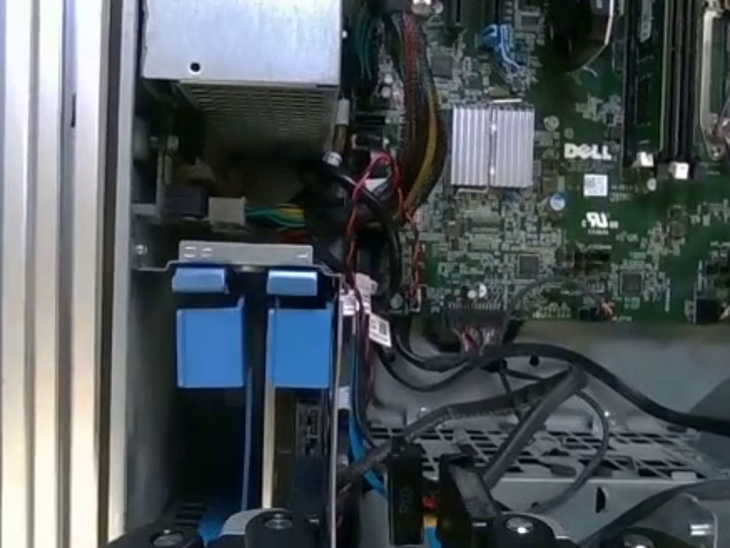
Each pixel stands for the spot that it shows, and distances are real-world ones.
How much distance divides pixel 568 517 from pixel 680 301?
153 millimetres

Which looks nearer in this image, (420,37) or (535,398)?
(420,37)

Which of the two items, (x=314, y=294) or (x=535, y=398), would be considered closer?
(x=314, y=294)

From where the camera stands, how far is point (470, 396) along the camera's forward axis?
1.216 ft

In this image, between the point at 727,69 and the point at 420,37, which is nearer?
the point at 420,37

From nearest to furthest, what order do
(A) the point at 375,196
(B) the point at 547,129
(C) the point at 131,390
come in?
(C) the point at 131,390 → (A) the point at 375,196 → (B) the point at 547,129

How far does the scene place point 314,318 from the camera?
0.22 metres

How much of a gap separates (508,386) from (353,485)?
0.12m

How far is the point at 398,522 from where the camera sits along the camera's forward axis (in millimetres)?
169

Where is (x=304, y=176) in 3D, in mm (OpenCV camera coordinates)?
(-31, -50, 340)

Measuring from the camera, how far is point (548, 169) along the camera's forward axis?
0.36 metres

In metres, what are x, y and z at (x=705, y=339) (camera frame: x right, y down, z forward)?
(0.194, 0.038, 0.385)

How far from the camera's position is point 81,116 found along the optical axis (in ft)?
1.22

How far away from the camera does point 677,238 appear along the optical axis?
37.2 cm

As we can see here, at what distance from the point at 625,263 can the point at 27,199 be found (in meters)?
0.34

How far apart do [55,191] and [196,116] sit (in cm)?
16.5

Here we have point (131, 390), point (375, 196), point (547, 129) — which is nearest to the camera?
point (131, 390)

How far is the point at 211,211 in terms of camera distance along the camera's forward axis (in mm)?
263

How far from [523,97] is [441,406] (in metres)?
0.17

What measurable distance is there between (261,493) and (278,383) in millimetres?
46

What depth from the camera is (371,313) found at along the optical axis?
0.31 meters

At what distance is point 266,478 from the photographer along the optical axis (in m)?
0.23

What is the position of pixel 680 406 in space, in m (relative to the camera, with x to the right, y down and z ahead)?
(0.180, 0.076, 0.383)
